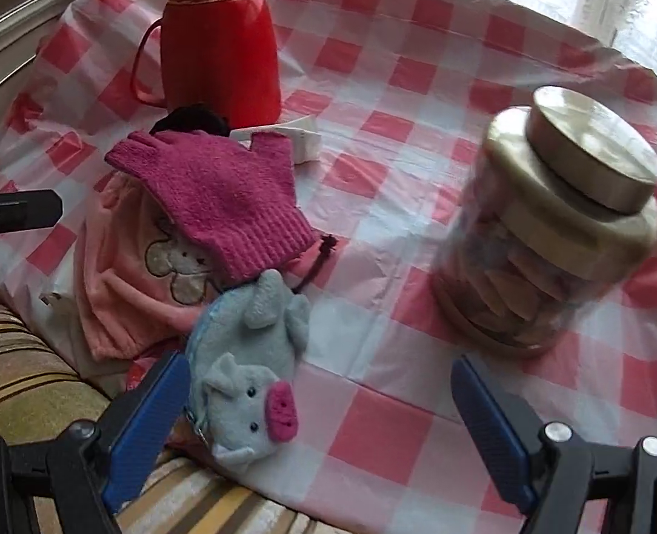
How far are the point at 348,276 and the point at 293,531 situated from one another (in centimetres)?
19.2

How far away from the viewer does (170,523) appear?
0.142 meters

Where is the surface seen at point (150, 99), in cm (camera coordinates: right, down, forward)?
(-20.8, -19.4, 36.9)

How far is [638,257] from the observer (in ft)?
0.526

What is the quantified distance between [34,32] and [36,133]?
20.7 centimetres

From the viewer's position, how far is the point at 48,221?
5.62 inches

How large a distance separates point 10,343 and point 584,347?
1.559 feet

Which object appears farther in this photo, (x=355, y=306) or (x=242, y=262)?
(x=355, y=306)

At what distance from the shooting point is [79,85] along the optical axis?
0.359 metres

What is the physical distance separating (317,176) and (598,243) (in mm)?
270

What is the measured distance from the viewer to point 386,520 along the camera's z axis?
193mm

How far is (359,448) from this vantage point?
221 mm

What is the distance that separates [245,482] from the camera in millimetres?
204

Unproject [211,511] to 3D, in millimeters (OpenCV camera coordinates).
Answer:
(-61, 132, 161)

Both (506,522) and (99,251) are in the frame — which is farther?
(99,251)

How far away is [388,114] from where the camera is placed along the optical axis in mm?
443

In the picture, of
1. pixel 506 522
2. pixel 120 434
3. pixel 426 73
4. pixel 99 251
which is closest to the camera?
pixel 120 434

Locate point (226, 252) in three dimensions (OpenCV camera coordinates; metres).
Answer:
(-0.063, -0.009, 0.227)

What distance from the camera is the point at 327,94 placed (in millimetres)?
467

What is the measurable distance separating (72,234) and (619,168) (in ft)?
1.432

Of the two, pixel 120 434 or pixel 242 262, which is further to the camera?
pixel 242 262

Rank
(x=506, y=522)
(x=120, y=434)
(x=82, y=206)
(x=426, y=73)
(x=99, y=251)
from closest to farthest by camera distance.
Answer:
1. (x=120, y=434)
2. (x=506, y=522)
3. (x=99, y=251)
4. (x=82, y=206)
5. (x=426, y=73)

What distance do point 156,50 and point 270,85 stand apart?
19.2 centimetres
